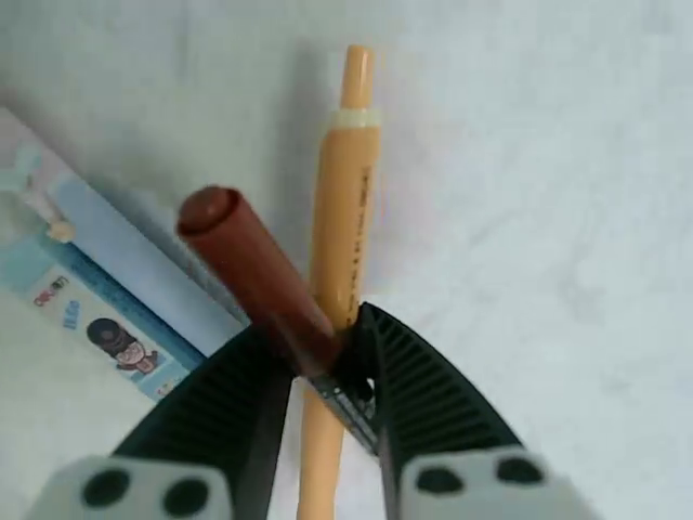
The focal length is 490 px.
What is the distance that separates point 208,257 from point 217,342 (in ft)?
0.248

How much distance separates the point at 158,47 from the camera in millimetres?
119

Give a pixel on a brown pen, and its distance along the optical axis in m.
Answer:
(260, 271), 0.086 m

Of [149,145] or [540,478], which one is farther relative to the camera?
[149,145]

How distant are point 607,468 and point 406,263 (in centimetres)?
11.0

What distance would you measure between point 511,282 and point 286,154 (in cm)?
7.5

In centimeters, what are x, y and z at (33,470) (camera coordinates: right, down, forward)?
(-11.2, 7.9, 17.9)

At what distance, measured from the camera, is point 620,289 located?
14.7 cm

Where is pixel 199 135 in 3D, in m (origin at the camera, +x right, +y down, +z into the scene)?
(-0.037, -0.030, 0.128)

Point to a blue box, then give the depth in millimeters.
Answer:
[108, 294], 139 millimeters

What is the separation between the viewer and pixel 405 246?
141mm

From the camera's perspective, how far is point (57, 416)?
167 mm

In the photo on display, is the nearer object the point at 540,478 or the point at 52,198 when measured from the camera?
the point at 540,478

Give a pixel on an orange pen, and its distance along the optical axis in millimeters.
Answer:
(347, 184), 119 millimeters

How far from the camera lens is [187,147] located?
129mm

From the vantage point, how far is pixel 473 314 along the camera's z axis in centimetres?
15.0

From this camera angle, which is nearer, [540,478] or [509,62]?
[540,478]

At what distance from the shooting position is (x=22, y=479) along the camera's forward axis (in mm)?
181

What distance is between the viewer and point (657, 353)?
0.514ft

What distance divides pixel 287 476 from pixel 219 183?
11.3 cm
